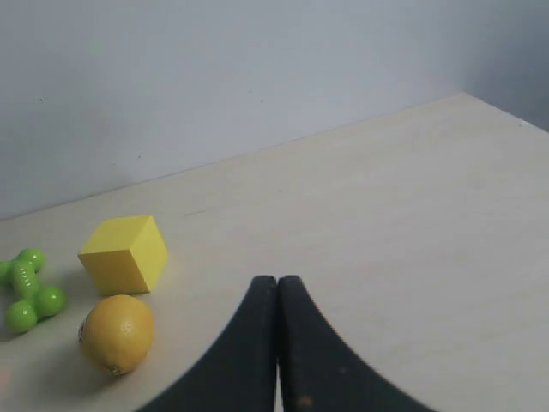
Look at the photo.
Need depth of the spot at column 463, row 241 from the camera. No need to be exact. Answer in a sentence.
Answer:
The distance from the camera to the spot at column 463, row 241 comes out to 41 cm.
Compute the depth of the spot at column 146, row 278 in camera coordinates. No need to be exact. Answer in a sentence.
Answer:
The spot at column 146, row 278 lies at roughly 44 cm from the camera.
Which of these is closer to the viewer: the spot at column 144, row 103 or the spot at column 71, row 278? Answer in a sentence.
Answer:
In the depth comparison of the spot at column 144, row 103 and the spot at column 71, row 278, the closer one is the spot at column 71, row 278.
